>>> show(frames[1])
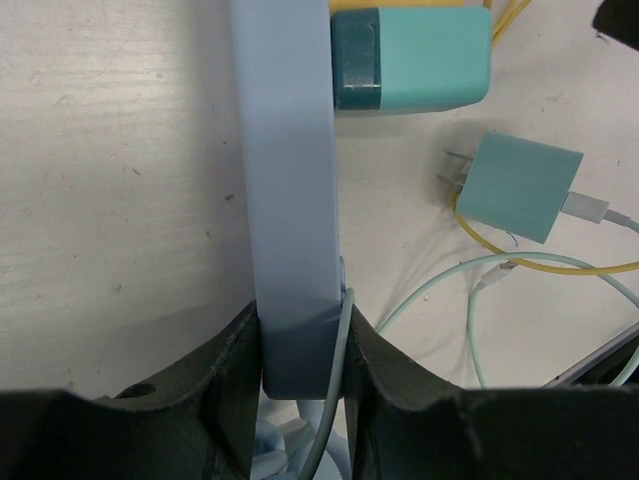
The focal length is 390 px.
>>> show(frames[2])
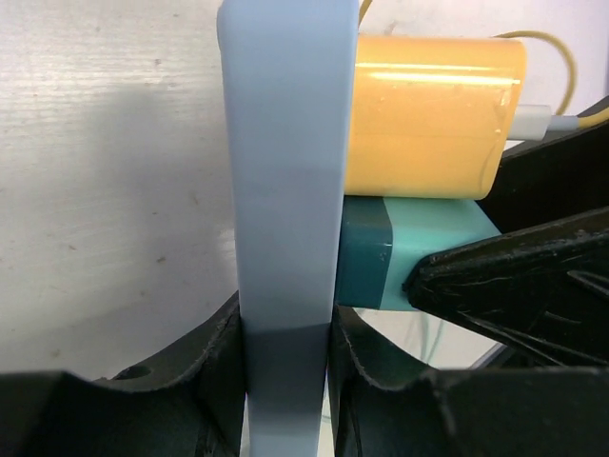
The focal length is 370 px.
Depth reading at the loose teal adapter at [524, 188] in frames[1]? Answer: 18 centimeters
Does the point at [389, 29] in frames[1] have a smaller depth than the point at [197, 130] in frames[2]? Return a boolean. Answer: true
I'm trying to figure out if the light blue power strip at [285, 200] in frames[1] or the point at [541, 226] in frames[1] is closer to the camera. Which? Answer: the light blue power strip at [285, 200] in frames[1]
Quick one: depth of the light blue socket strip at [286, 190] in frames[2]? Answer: 8 centimeters
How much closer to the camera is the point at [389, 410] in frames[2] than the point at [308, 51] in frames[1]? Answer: 6 centimeters
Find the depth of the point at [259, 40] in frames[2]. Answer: 7 centimeters
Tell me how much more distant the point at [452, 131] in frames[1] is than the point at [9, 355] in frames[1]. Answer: 8 centimeters
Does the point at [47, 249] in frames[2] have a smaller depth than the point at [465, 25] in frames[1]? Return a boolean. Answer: false
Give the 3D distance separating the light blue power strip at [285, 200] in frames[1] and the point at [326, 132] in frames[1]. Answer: 2 centimeters
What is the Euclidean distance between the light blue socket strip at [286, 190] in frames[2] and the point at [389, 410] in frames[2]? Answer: 5 centimeters
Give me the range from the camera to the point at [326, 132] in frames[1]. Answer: 11 centimeters
